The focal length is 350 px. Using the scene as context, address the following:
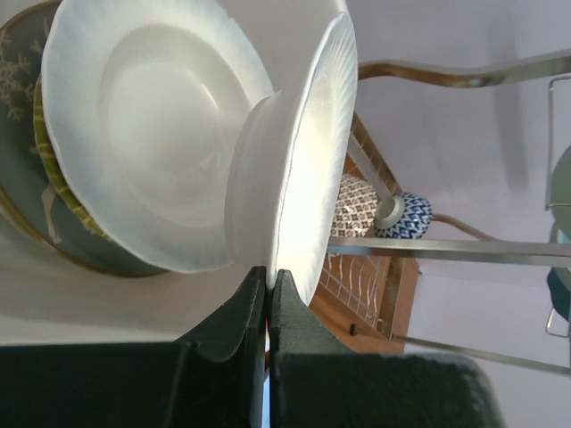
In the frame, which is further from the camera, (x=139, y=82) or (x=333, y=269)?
(x=333, y=269)

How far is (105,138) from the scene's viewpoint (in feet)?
0.638

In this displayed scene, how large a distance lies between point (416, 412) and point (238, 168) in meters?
0.138

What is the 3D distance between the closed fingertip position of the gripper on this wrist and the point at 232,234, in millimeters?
28

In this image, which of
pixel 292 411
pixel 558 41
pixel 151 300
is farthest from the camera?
pixel 558 41

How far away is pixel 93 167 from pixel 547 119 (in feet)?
1.861

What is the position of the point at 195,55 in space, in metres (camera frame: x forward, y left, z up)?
(0.255, 0.070, 0.119)

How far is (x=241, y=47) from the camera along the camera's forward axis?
0.926 feet

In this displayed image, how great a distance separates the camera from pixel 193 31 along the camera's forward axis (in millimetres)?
245

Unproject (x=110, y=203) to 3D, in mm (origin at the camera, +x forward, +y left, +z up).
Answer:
(190, 99, 7)

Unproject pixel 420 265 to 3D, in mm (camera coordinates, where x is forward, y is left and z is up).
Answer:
(1031, -384, -144)

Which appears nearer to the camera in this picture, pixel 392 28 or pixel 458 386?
pixel 458 386

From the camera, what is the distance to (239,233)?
0.154 metres

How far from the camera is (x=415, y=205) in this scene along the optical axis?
605 millimetres

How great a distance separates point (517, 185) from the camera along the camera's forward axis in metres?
0.620

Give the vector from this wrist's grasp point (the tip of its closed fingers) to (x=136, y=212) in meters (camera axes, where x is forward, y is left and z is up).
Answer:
(0.055, 0.082, 0.027)

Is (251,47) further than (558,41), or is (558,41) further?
(558,41)

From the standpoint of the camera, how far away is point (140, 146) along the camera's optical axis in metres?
0.228

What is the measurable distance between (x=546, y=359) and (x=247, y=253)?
0.983m

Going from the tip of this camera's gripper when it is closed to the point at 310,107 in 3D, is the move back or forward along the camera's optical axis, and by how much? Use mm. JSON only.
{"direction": "forward", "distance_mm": 63}

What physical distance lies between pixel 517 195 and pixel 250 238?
0.666 m

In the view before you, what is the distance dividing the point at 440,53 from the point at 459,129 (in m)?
0.143

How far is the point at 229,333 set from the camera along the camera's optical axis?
7.9 centimetres

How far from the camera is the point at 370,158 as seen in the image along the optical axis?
2.107ft

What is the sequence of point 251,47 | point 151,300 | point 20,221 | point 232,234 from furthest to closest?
point 151,300
point 251,47
point 20,221
point 232,234

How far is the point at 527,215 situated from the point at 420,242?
0.536 metres

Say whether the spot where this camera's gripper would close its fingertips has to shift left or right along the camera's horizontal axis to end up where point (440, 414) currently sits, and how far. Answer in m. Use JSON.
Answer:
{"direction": "right", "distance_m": 0.021}
